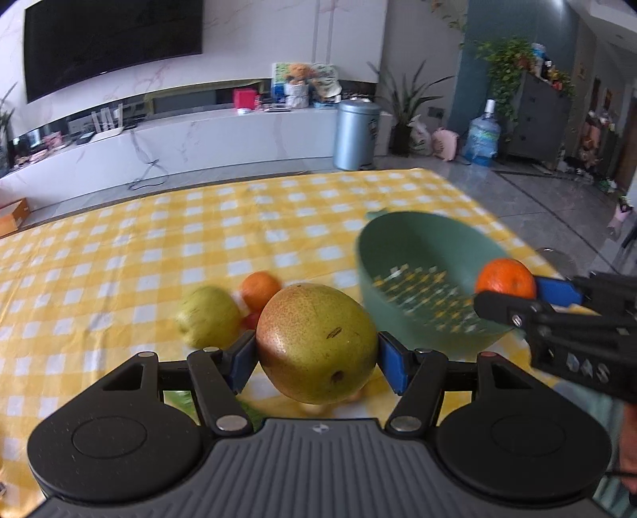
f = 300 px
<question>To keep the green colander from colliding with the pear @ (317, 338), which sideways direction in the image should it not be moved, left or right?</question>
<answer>Left</answer>
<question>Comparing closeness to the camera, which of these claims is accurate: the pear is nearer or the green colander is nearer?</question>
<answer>The pear is nearer</answer>
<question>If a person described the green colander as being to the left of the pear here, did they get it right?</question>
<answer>No</answer>
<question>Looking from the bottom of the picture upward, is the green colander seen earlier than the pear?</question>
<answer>No</answer>
